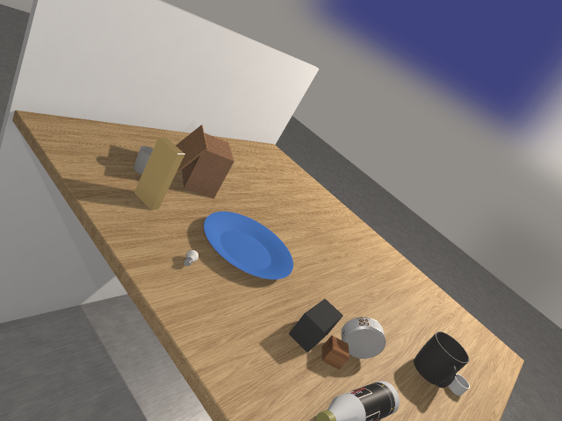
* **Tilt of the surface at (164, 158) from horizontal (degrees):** 90
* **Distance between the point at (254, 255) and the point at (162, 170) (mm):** 284
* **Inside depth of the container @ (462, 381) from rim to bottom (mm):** 23
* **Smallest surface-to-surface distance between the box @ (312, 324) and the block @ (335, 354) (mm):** 10
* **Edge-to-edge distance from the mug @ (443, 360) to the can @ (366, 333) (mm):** 132
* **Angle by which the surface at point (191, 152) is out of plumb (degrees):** 25
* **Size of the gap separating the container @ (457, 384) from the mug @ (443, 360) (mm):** 12
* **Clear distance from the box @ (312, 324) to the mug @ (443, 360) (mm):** 228
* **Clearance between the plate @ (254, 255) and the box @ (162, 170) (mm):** 103
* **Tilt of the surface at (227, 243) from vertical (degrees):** 90
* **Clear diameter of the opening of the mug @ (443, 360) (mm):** 80
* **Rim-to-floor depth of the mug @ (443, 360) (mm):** 82
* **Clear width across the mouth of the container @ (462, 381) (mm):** 34
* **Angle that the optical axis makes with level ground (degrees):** 23
